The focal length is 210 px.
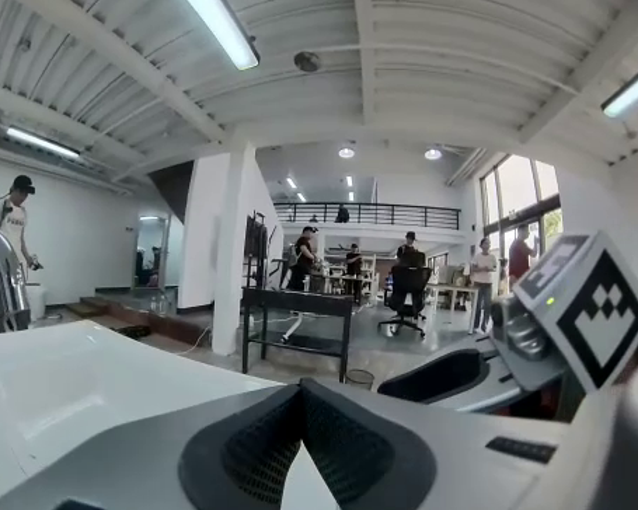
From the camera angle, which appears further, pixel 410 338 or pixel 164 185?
pixel 164 185

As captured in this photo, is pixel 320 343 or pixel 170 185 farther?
pixel 170 185

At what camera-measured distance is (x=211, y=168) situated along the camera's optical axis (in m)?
2.761

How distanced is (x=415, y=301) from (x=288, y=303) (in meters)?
1.706

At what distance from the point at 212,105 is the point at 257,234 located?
2.072m

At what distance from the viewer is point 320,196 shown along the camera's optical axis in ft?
18.839

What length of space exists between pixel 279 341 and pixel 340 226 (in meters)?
4.043

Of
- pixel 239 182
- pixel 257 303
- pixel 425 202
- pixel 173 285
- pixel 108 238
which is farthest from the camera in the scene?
pixel 425 202

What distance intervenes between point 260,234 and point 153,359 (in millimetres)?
3377

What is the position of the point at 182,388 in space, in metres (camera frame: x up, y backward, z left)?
(-0.277, -0.335, 0.283)

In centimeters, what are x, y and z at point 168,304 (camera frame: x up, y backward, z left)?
(-70.7, -265.0, 224.2)

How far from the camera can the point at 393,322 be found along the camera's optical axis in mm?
2769

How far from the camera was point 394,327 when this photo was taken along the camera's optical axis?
113.84 inches

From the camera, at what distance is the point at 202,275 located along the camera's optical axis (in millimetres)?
2737

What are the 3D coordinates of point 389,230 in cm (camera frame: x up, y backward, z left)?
(64.1, -536.8, -178.8)

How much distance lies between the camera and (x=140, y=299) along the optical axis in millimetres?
2854

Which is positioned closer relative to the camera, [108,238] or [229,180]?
[229,180]

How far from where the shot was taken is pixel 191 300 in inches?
100.05

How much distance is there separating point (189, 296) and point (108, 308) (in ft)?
5.268

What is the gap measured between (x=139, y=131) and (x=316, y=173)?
3938 millimetres

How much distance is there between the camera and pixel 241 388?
349 mm

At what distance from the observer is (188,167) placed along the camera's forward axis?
2.811 metres

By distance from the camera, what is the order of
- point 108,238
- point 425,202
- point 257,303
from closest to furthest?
point 257,303
point 108,238
point 425,202
